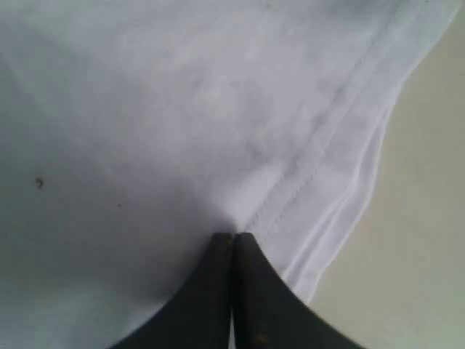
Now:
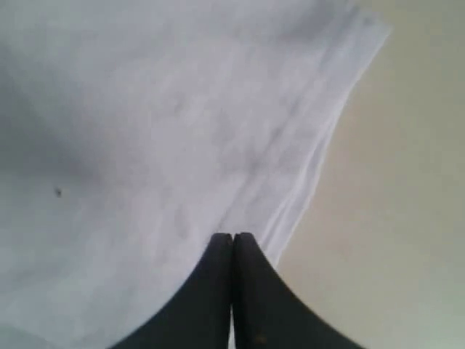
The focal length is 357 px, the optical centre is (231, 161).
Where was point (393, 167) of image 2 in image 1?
out of view
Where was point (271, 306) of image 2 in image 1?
on the gripper
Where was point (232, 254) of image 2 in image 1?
on the gripper
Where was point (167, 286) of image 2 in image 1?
hidden
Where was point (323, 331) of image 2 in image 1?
on the gripper
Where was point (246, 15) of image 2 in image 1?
out of view
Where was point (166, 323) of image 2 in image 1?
on the gripper
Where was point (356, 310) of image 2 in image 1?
out of view
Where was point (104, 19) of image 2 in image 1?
out of view
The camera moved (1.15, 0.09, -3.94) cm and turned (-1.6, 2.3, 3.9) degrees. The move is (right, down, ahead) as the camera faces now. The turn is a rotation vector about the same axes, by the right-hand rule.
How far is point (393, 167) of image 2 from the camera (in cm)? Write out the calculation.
In image 1: out of view, so can't triangulate
Depth ≈ 19.7 cm
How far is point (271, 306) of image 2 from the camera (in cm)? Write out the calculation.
In image 1: it moves with the camera, so can't triangulate
Depth ≈ 7.5 cm
